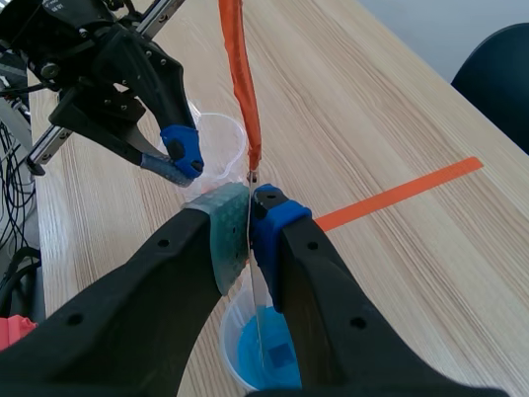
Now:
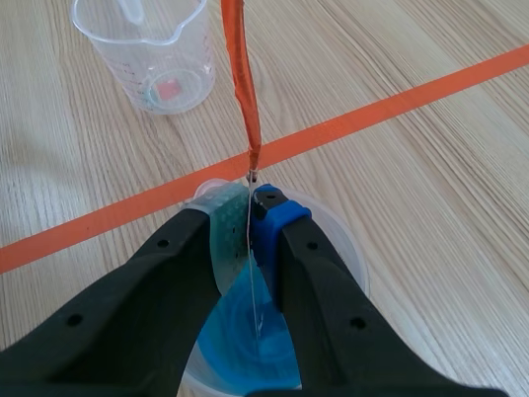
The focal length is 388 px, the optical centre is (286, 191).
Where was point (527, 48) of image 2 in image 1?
[464, 162]
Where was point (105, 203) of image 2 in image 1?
hidden
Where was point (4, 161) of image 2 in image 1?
[99, 242]
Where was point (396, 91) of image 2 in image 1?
[371, 194]
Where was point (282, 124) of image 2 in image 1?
hidden
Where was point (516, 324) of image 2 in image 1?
[443, 361]
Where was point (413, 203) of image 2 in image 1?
[379, 277]
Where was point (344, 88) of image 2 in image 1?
[335, 191]
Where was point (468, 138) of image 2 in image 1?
[419, 230]
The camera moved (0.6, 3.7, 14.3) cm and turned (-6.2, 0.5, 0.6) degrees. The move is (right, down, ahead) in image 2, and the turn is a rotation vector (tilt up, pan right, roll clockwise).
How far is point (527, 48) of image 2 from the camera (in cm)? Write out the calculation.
In image 1: (464, 162)
Lens distortion: small
Corrected for the turn = (464, 162) rotated by (6.2, -0.5, -0.6) degrees = (462, 118)
Parallax in y = 118 - 48 = 70 px
Pixels from centre = 118 - 191 = -73 px
Depth = (focal length * move down - pixels from centre * move ahead) / parallax = (388 * 3.7 - (-73) * 14.3) / 70 = (1435.6 - (-1043.9)) / 70 = 2479.5 / 70 = 35.4 cm
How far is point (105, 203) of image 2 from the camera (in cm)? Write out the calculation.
In image 1: hidden, so can't triangulate
Depth: about 28.3 cm
